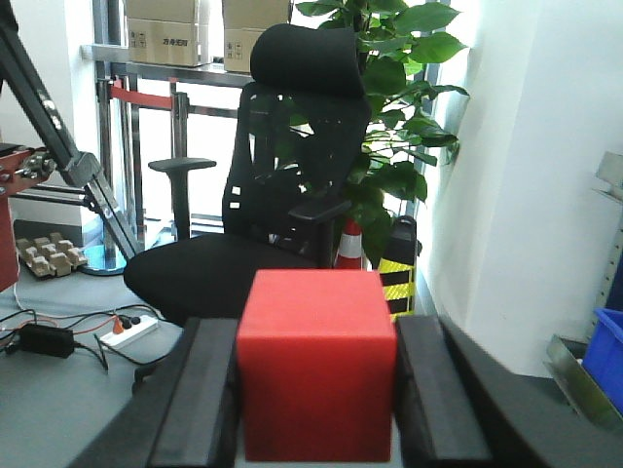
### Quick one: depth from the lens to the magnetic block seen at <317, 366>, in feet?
0.3

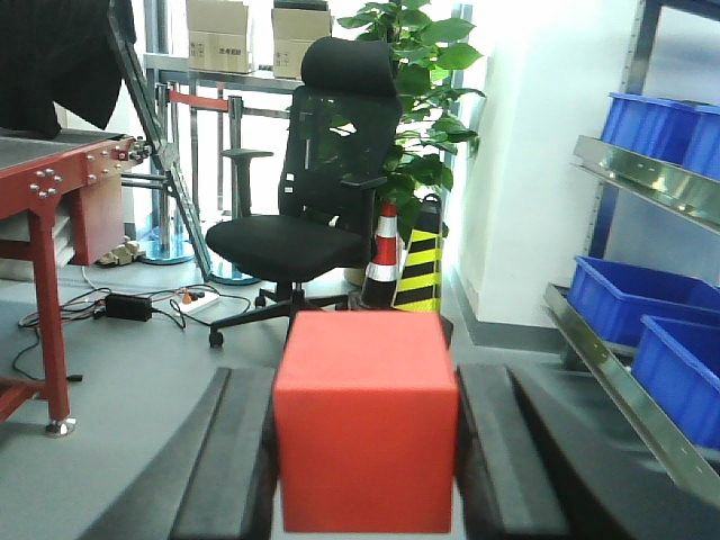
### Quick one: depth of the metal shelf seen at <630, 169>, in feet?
5.1

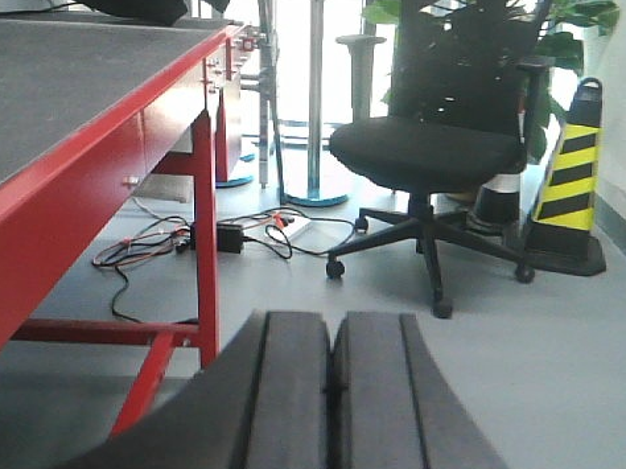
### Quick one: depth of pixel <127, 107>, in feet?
2.7

